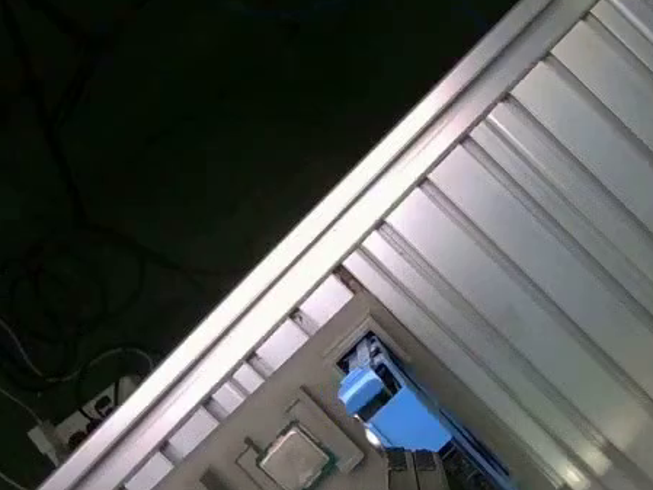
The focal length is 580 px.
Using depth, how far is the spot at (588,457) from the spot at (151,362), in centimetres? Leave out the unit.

100.5

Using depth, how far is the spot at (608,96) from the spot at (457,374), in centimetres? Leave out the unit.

21.2

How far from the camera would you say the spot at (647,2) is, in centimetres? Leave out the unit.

37.5

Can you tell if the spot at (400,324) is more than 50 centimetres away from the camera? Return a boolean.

false

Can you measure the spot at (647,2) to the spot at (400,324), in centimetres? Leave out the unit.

27.7

